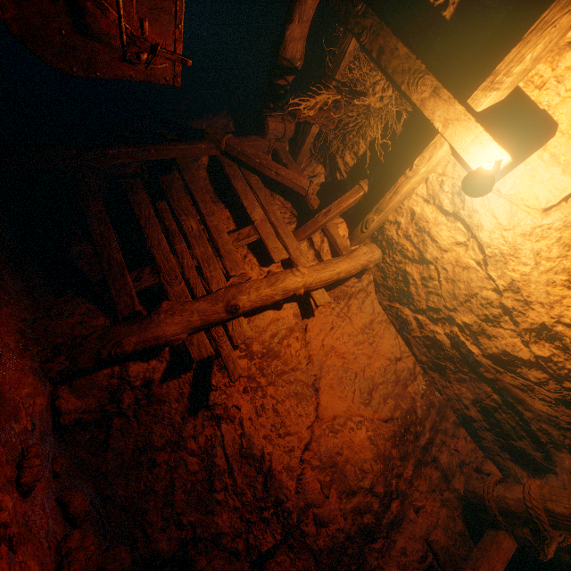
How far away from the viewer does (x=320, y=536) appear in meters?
3.05

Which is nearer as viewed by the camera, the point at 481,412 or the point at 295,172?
the point at 481,412

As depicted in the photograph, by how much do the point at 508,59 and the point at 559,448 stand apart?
4.09 metres

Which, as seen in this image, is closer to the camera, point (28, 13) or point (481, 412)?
point (28, 13)

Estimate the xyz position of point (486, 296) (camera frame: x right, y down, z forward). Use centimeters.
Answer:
(238, 13, 337)

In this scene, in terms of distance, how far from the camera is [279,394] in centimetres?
366

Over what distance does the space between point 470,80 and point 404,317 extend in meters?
3.08

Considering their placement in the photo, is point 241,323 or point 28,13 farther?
point 241,323

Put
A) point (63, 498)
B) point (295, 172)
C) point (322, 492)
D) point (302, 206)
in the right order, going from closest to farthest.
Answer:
point (63, 498)
point (322, 492)
point (295, 172)
point (302, 206)

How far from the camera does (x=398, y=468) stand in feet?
12.2

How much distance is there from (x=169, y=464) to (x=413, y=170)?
4248mm

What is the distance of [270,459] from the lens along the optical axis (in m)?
3.22

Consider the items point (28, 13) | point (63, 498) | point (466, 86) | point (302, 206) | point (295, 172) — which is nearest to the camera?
point (28, 13)

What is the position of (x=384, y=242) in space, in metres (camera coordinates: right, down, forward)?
(1.52, -0.67, 4.39)

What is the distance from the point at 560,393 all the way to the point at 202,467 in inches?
154

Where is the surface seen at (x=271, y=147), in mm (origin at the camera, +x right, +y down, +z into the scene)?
(-242, -2408, 4988)

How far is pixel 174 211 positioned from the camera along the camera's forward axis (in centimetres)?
387

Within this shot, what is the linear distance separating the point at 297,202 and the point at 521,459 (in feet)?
16.1

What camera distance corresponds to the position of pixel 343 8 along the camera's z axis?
340cm

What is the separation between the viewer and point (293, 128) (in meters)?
4.86

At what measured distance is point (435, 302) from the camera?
13.3 ft

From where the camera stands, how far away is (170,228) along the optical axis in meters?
3.73

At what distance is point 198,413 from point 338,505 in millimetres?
1900
